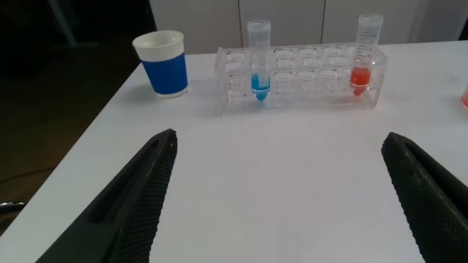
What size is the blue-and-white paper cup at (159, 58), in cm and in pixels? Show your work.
True span: about 10.8 cm
Edges: (157, 31), (163, 96)
Span in the image = sqrt((163 - 157)^2 + (96 - 31)^2) = 65 px
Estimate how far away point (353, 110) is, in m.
0.403
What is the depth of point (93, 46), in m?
2.857
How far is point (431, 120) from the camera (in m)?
0.374
